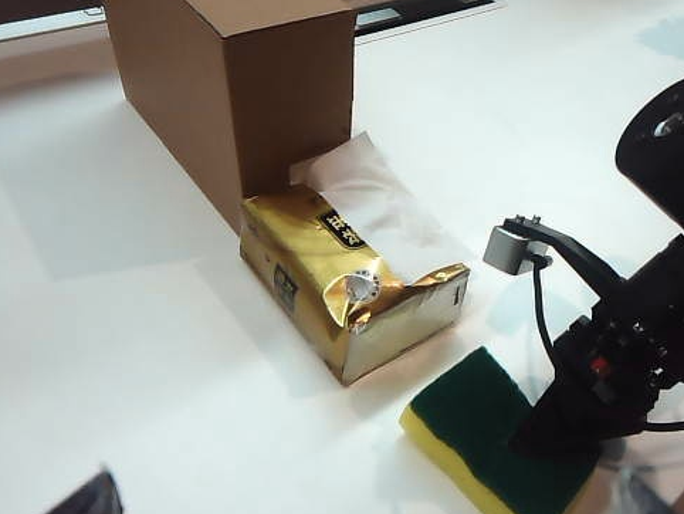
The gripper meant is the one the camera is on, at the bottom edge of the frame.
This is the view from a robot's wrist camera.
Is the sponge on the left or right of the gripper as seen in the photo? Right!
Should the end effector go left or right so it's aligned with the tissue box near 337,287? That's left.
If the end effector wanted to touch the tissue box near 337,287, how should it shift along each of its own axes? Shift 5.0 cm left, 13.7 cm down and 26.4 cm forward.
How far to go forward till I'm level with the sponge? Approx. 21.1 cm.
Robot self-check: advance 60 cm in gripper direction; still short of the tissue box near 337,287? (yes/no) no
